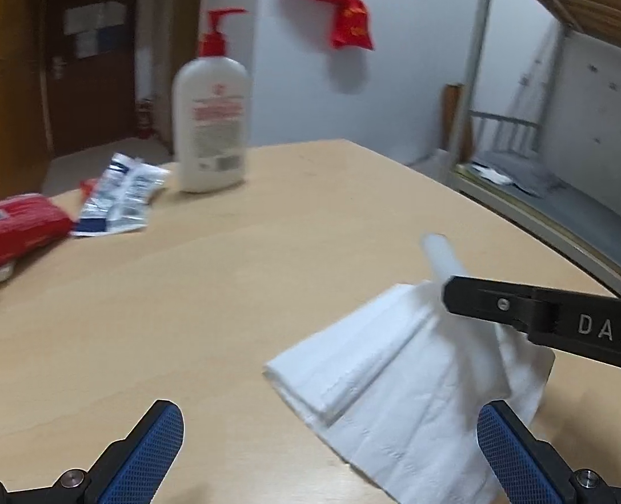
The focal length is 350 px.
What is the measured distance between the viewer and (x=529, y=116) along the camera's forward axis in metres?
1.860

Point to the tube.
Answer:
(441, 258)

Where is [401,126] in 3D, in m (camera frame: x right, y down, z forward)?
(0.556, -0.796, 2.060)

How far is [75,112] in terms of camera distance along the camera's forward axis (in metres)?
2.925

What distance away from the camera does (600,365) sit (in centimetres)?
19.4

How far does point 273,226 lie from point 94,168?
307.1cm

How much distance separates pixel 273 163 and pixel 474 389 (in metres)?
0.386

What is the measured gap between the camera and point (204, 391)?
0.166 metres

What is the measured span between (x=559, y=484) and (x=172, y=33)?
10.216ft

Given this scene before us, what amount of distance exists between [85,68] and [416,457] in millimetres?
4128

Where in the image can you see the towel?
[384,394]

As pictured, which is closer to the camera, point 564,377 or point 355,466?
point 355,466

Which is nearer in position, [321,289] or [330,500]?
[330,500]

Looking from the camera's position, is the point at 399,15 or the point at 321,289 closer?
the point at 321,289

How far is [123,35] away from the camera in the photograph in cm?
282.1

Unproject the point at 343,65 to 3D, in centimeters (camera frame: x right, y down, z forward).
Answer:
(15.2, -96.1, 162.0)

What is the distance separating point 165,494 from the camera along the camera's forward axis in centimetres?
11.7

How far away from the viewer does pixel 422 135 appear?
219.5 centimetres

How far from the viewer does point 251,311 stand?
221 millimetres
